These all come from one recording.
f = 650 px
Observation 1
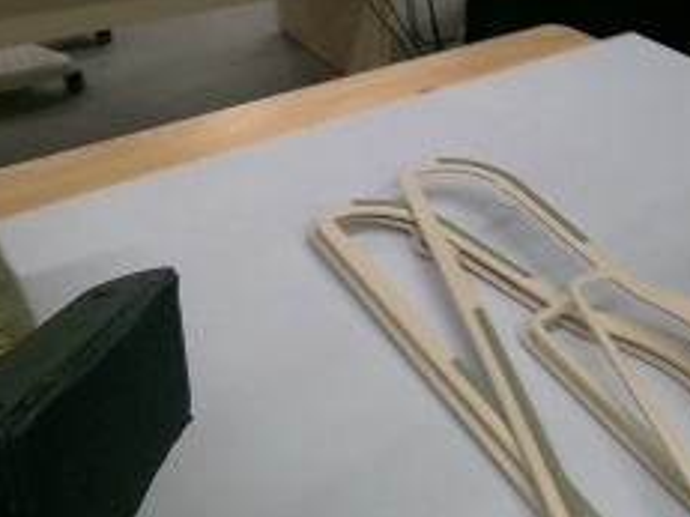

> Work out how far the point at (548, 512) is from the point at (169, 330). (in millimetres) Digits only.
221
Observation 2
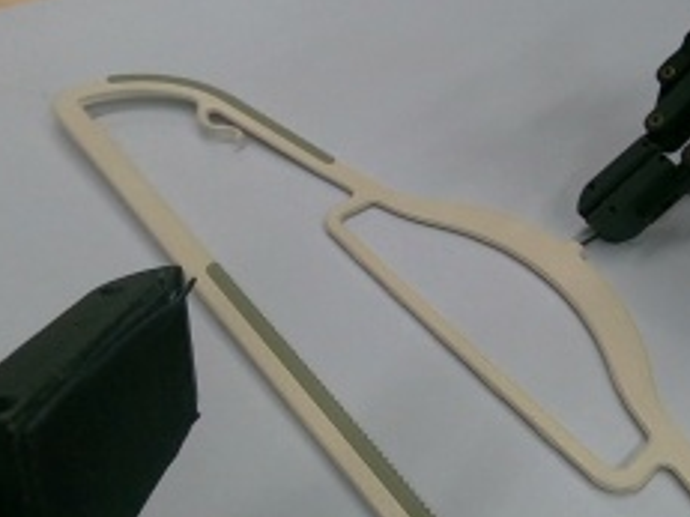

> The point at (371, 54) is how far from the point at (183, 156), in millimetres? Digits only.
130
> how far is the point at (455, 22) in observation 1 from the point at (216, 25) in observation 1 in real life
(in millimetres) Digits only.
825
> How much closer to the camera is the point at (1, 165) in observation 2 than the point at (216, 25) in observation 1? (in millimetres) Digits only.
1965
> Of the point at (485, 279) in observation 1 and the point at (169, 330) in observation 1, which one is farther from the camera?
point at (485, 279) in observation 1
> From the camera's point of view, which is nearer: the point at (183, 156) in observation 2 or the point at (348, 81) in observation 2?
point at (183, 156) in observation 2
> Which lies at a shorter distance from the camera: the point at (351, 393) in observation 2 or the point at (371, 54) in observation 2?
point at (351, 393) in observation 2
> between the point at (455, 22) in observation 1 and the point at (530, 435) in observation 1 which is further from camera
point at (455, 22) in observation 1
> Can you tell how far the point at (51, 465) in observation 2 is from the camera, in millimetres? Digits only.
66
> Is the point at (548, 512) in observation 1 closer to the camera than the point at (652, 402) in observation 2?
No.
